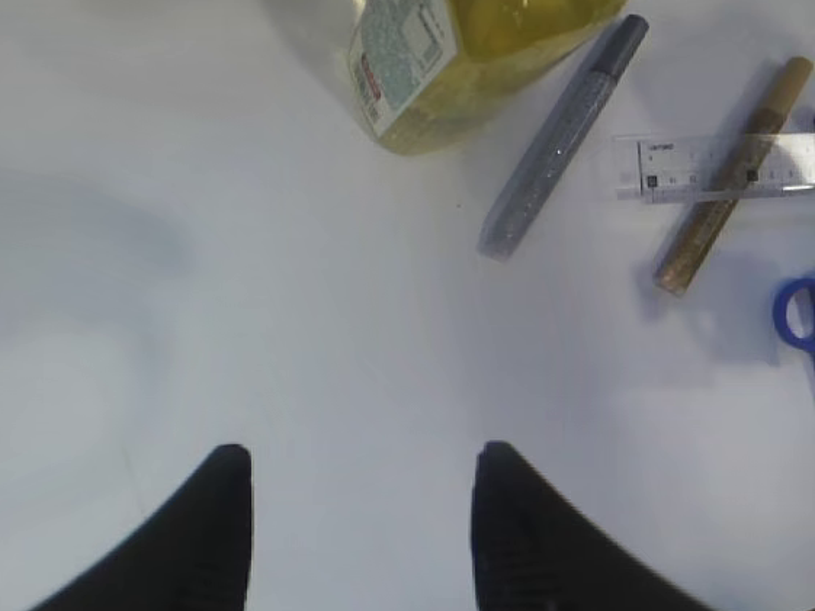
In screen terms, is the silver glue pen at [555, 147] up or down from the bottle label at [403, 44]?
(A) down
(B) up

A

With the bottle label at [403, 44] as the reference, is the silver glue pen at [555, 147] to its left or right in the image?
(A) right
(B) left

A

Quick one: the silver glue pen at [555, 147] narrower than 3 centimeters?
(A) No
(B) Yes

B

